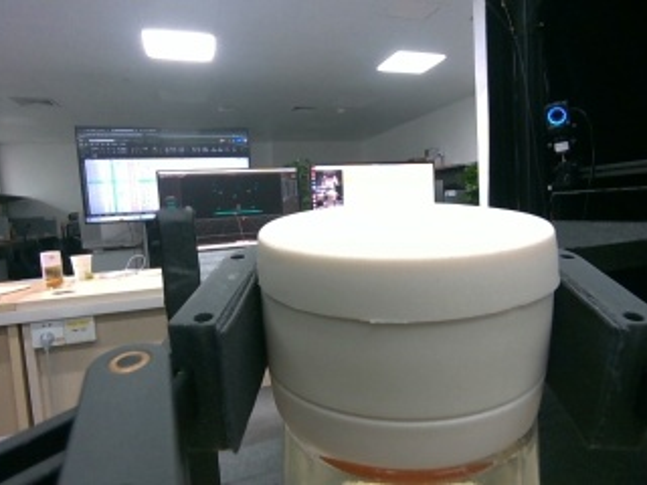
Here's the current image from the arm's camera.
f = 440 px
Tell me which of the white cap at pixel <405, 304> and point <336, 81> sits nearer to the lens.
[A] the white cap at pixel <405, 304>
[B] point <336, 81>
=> A
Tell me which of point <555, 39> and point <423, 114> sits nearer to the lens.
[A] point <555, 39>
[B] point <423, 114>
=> A
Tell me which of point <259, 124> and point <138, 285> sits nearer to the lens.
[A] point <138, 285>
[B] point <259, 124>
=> A
